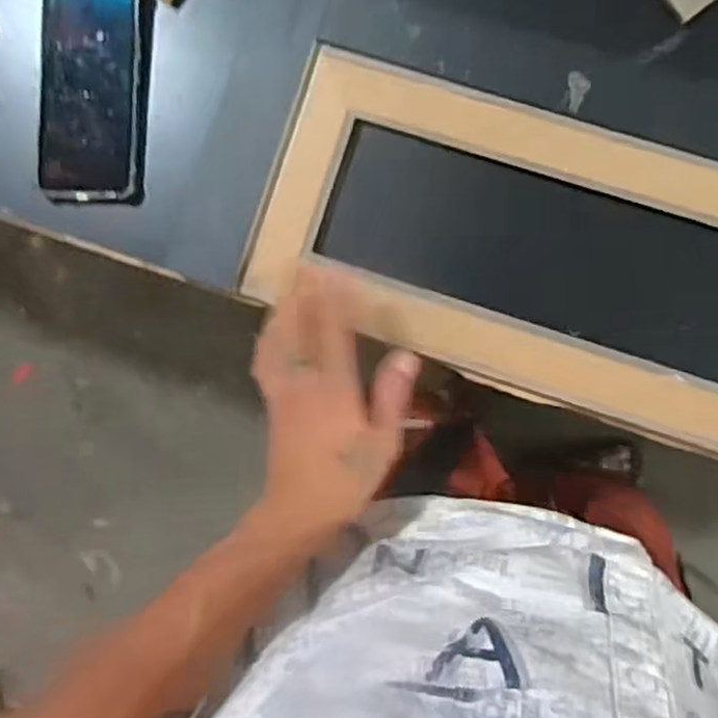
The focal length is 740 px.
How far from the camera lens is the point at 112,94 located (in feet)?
1.81

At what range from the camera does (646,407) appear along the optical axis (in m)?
0.52

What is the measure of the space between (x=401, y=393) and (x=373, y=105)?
21.2 centimetres

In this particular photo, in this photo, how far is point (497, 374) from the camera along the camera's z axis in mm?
534

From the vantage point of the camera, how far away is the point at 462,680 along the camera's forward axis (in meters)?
0.31

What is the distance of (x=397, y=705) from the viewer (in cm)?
29.3

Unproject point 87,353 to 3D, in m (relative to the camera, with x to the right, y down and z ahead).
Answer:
(-0.520, -0.015, 1.457)

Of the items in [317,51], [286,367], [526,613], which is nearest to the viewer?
[526,613]

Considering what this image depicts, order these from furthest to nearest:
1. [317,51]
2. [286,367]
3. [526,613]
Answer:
[317,51] → [286,367] → [526,613]

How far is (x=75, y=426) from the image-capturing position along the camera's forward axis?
1484 mm

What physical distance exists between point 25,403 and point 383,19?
1.18 meters

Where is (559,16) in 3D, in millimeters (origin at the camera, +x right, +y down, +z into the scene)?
(143, -245, 499)

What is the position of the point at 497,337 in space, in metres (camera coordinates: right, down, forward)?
(0.100, -0.017, 0.529)

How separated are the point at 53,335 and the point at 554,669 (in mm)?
1317

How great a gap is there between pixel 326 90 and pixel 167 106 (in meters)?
0.12

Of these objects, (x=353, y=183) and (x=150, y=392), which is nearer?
(x=353, y=183)

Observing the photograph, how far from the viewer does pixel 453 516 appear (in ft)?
1.64

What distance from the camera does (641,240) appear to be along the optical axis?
512mm

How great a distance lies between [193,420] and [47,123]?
1001mm

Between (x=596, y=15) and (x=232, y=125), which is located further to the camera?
(x=232, y=125)

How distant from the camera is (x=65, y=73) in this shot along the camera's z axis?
0.55 metres

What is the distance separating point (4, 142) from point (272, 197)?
215 millimetres

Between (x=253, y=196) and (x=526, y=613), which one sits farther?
(x=253, y=196)
